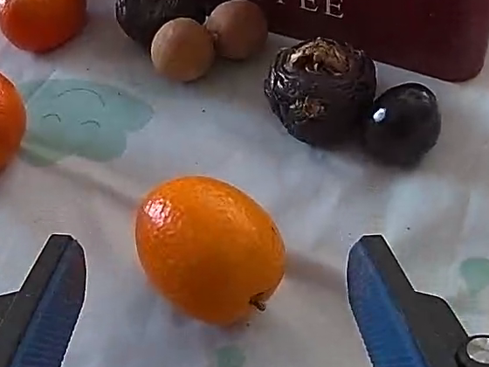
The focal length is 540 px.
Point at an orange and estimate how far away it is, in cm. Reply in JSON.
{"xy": [209, 250], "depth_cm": 12.3}
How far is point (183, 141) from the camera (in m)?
0.186
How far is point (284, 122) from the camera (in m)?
0.180
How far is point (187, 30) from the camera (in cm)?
19.6
